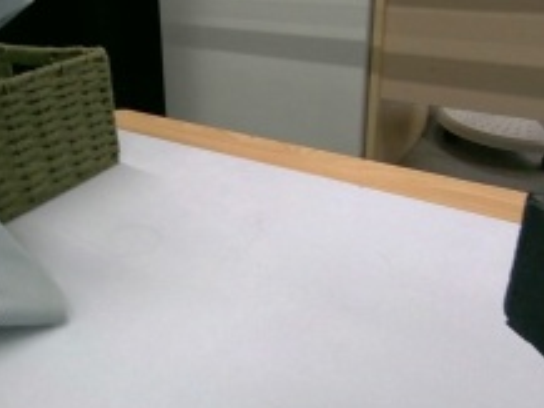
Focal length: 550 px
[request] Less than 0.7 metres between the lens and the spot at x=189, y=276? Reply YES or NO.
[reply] YES.
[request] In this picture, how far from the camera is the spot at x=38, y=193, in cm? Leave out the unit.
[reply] 46.7
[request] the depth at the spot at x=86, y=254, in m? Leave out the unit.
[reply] 0.407
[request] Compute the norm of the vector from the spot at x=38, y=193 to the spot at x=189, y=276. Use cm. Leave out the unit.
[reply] 18.2
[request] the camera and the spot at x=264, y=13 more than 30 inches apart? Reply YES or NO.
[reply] YES.
